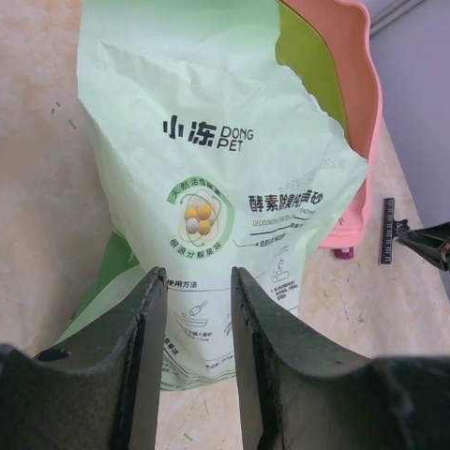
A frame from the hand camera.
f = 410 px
Question: How big is the sideways gap from the hand to the light green bag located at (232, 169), and which way?
A) left: 0.8 inches
B) right: 0.8 inches
Answer: B

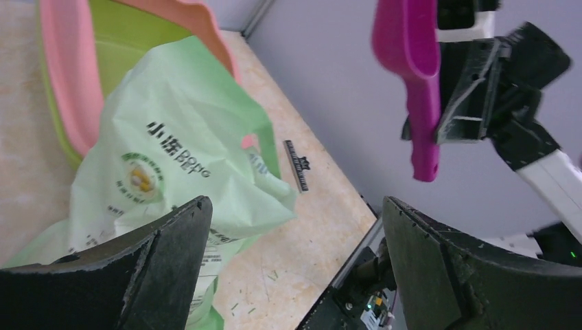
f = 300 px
Question: How big is the sideways gap from the hand to the bag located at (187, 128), and which way?
A) left: 3.8 inches
B) right: 3.8 inches
Answer: A

